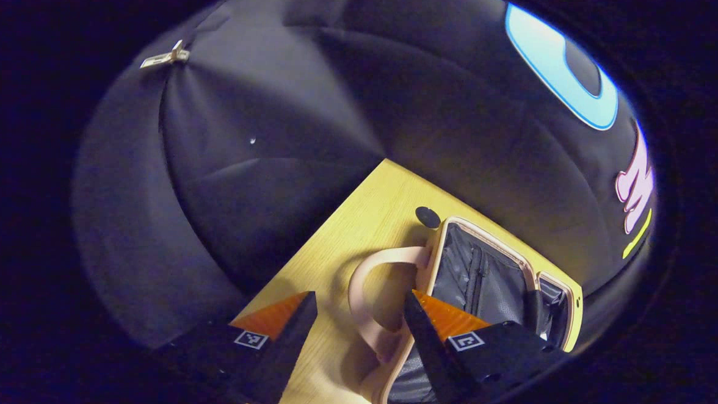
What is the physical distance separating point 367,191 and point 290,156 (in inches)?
7.61

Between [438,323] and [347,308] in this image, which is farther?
[347,308]

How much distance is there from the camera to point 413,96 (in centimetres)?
28.7

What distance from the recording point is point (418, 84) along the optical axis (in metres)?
0.262

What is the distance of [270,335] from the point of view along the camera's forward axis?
72mm

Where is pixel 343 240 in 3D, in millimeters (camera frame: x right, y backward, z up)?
(-22, -273, -61)

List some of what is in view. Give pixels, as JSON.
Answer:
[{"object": "pale clip", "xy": [164, 56]}]

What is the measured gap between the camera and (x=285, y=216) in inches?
16.42

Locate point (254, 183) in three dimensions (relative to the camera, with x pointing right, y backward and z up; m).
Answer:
(-0.227, -0.385, 0.046)

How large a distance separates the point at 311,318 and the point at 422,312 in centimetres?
8.3

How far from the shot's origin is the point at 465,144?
0.314 meters

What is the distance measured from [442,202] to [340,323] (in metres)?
0.342

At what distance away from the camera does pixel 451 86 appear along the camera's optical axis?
0.235m

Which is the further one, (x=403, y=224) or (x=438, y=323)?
(x=403, y=224)

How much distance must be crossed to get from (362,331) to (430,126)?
368 mm

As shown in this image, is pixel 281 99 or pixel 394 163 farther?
pixel 394 163

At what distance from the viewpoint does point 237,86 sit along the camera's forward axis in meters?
0.242

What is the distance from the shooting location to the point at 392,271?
251 millimetres
